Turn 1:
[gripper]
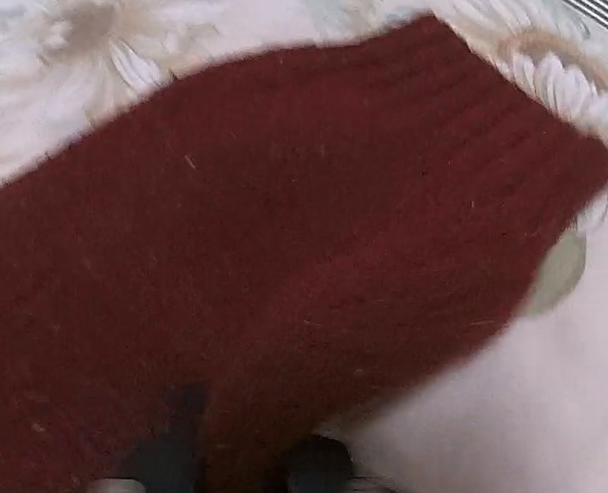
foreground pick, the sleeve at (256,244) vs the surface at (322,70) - the sleeve at (256,244)
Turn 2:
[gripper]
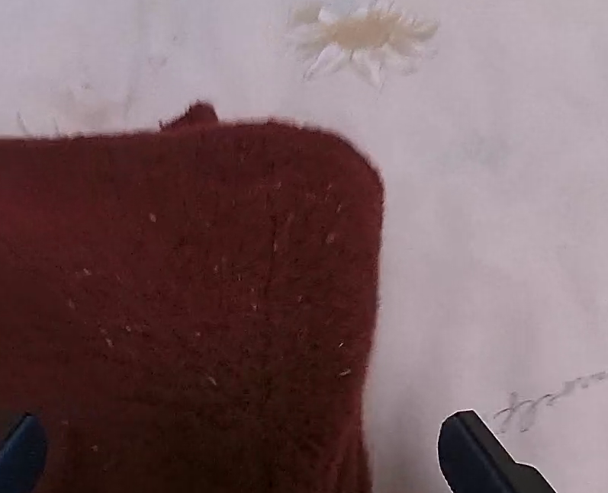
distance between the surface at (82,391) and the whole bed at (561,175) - 22.8 centimetres
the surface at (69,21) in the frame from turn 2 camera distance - 30.2 centimetres
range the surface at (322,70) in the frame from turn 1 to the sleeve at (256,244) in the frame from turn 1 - 7.9 centimetres
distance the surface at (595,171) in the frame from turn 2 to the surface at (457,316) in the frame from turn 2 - 11.1 centimetres
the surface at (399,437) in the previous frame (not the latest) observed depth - 12.0 centimetres
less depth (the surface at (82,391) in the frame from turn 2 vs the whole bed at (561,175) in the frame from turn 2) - the surface at (82,391) in the frame from turn 2
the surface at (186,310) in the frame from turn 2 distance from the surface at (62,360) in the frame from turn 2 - 4.6 centimetres
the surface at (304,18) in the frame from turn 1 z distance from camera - 19.8 centimetres
